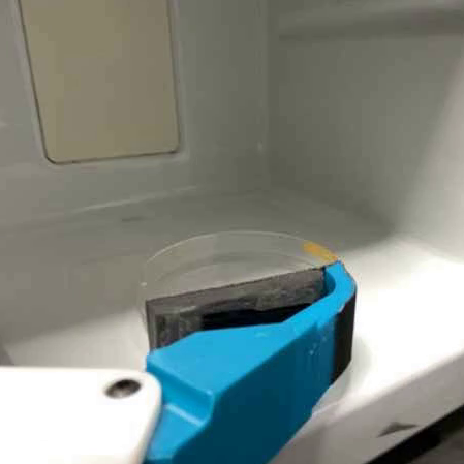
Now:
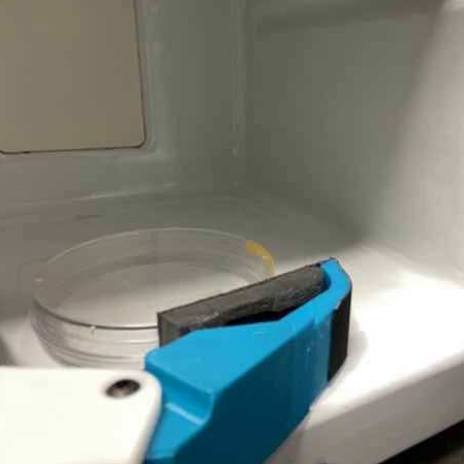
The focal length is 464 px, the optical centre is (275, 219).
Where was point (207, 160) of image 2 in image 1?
[234, 161]
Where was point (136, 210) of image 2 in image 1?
[177, 210]
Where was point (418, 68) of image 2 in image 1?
[446, 82]
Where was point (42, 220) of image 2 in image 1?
[95, 223]
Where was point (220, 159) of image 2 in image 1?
[246, 160]
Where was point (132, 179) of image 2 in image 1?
[168, 181]
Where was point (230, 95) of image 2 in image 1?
[255, 100]
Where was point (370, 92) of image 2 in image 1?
[399, 101]
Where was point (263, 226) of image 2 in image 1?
[298, 223]
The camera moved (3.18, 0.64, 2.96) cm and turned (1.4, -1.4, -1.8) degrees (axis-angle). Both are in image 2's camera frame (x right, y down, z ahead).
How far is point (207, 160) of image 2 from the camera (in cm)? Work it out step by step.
Match in image 1: (234, 161)
Lens distortion: small
Without the rotation = (234, 161) rotated by (-1.4, 1.4, 1.8) degrees = (247, 172)
Parallax in x = 247 - 207 = 40 px
Pixels from centre = 247 - 275 = -28 px
Depth = (focal length * move right - pixels from centre * move ahead) / parallax = (464 * 3.18 - (-28) * 2.96) / 40 = (1475.52 - (-82.88)) / 40 = 1558.4 / 40 = 39.0 cm
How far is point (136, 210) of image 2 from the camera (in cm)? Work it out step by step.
Match in image 1: (177, 210)
Lens distortion: small
Without the rotation = (177, 210) rotated by (-1.4, 1.4, 1.8) degrees = (189, 218)
Parallax in x = 189 - 136 = 53 px
Pixels from centre = 189 - 275 = -86 px
Depth = (focal length * move right - pixels from centre * move ahead) / parallax = (464 * 3.18 - (-86) * 2.96) / 53 = (1475.52 - (-254.56)) / 53 = 1730.08 / 53 = 32.6 cm
